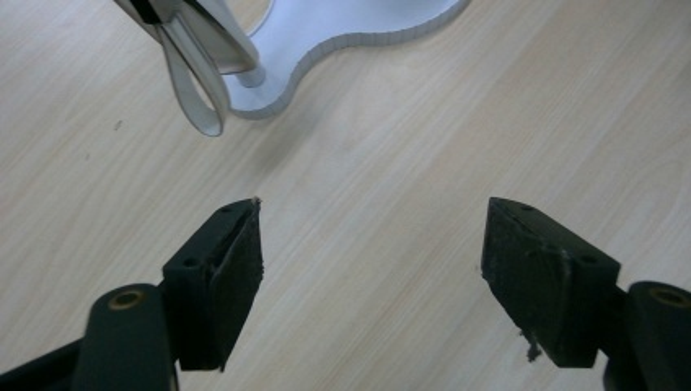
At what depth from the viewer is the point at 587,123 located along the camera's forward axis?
245mm

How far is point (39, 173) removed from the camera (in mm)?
272

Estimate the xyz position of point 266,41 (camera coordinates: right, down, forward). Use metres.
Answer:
(-0.059, -0.114, 0.261)

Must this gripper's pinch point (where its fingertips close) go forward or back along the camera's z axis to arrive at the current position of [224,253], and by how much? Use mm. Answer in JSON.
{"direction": "back", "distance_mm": 38}

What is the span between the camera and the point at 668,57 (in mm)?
249

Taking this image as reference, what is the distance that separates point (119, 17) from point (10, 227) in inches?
7.31

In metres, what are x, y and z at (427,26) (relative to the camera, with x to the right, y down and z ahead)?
(0.060, -0.124, 0.259)

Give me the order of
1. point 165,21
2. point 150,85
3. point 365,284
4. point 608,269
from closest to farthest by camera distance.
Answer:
point 608,269
point 165,21
point 365,284
point 150,85

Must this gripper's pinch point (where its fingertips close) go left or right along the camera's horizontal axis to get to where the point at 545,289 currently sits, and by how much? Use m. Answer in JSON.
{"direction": "right", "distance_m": 0.032}

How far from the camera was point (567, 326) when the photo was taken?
0.223 ft

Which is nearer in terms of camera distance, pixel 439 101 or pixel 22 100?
pixel 439 101

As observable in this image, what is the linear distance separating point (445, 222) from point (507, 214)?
0.512ft

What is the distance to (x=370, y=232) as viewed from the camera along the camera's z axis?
0.244 metres

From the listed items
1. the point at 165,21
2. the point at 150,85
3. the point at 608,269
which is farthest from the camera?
the point at 150,85

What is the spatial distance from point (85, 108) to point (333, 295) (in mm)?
244

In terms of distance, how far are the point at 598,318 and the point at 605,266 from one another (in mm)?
11

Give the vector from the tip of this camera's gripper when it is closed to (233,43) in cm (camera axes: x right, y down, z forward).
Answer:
(-6.7, -8.6, 6.8)

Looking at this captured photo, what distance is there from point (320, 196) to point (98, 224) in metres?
0.167

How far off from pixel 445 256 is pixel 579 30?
0.635 ft

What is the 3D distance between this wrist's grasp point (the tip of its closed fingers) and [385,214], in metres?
0.133

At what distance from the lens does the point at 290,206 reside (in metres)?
0.252

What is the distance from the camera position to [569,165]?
9.49 inches

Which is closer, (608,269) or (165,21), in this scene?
(608,269)

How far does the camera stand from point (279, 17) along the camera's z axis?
0.263 m

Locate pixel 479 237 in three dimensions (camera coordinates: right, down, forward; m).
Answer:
(0.090, 0.028, 0.238)

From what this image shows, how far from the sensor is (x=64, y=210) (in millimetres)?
265

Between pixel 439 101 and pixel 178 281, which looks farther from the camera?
pixel 439 101
